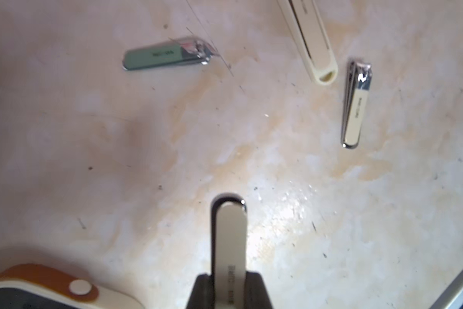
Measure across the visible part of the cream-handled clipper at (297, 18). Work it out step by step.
True size ~ 2.2 cm
Edge pixels: (287, 23), (317, 11)
Apparent size = sqrt((317 - 287)**2 + (23 - 11)**2) = 32 px
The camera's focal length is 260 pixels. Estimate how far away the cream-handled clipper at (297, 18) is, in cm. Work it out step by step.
Distance from the camera = focal length * true size / apparent size = 260 * 2.2 / 32 = 17.9 cm
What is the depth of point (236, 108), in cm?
17.1
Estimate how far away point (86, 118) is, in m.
0.16
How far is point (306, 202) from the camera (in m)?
0.18
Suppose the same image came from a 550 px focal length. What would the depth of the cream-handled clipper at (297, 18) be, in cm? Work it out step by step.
Distance from the camera = focal length * true size / apparent size = 550 * 2.2 / 32 = 37.8 cm
